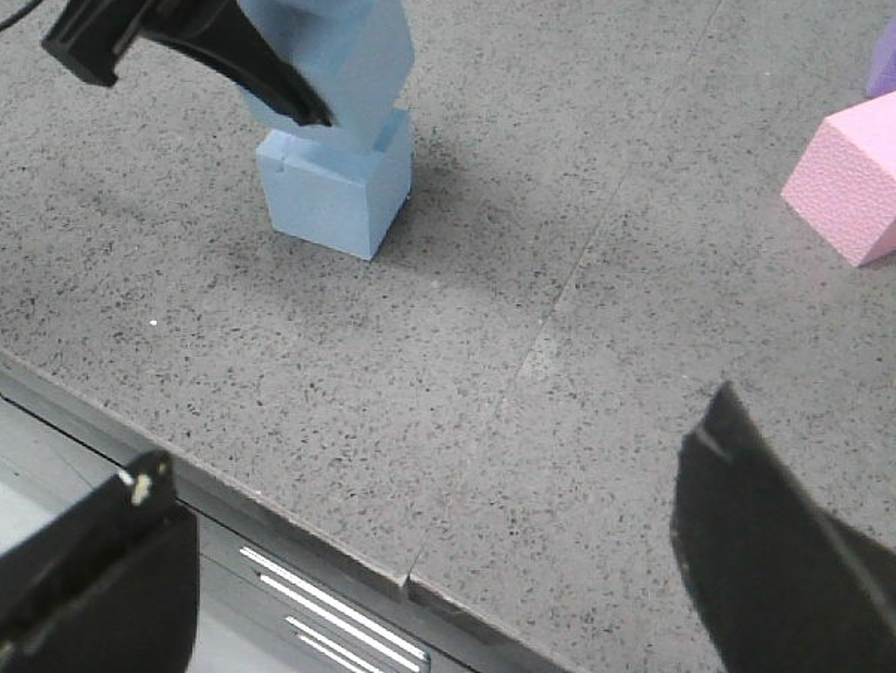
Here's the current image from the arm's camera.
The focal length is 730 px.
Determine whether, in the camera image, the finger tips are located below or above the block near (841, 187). below
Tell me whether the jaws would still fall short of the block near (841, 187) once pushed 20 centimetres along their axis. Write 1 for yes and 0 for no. 1
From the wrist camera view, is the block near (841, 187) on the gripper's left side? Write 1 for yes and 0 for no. 0
